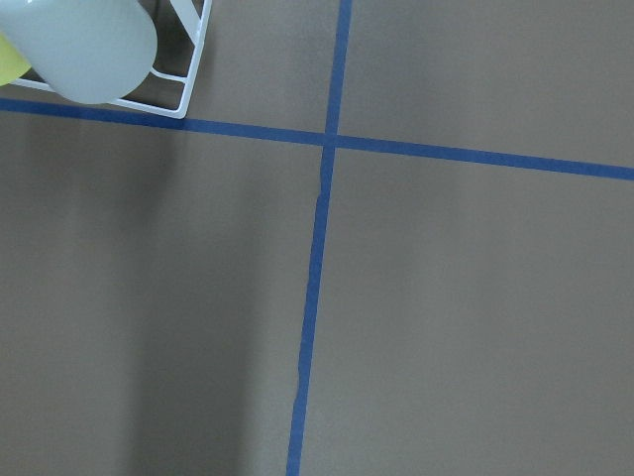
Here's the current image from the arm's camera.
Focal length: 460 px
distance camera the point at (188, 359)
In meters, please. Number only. 0.349
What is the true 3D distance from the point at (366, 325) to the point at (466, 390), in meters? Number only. 0.091
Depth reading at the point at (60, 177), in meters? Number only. 0.356
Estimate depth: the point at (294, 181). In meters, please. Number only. 0.358
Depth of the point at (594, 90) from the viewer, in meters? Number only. 0.366
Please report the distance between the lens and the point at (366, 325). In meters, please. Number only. 0.352
